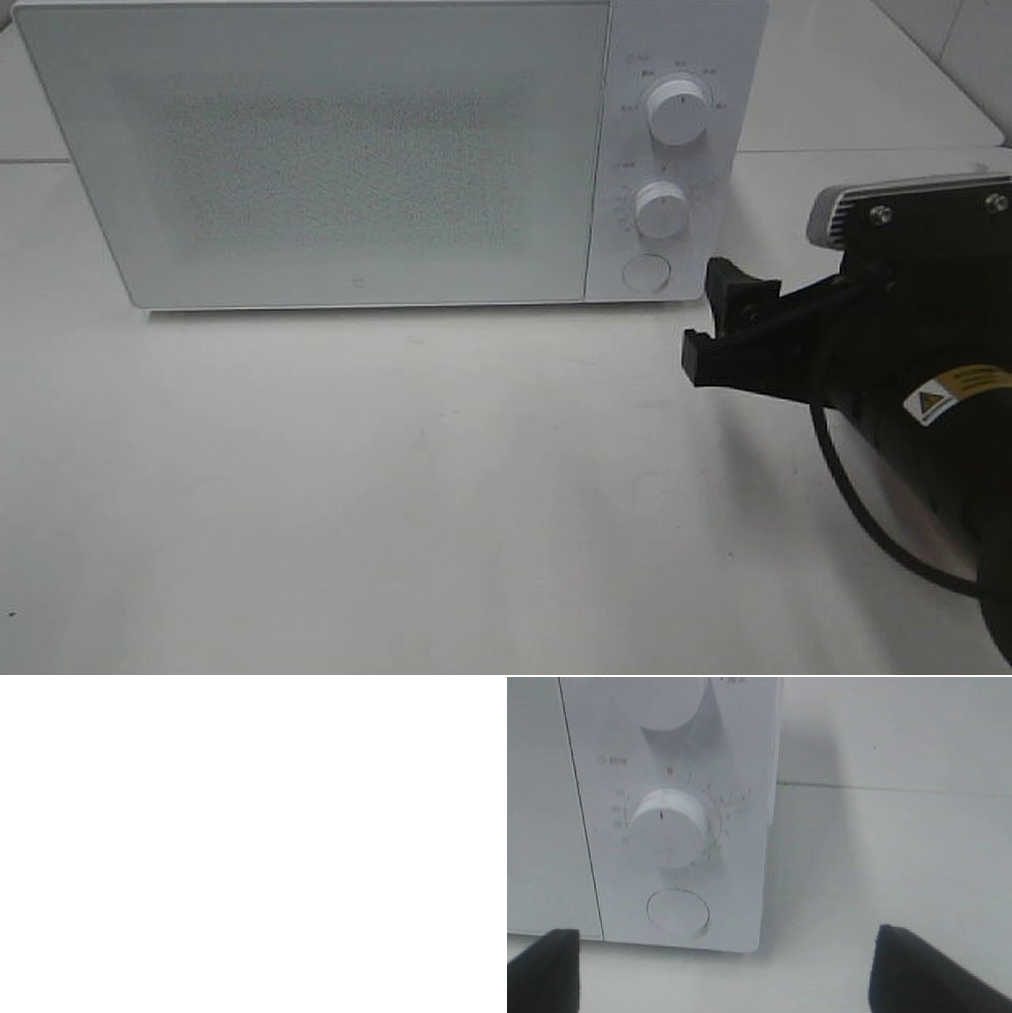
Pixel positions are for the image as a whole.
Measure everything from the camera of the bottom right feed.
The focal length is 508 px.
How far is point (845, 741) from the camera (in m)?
0.60
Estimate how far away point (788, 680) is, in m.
0.79
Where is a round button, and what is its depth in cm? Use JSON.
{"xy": [678, 910], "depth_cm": 28.5}
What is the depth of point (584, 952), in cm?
32.1
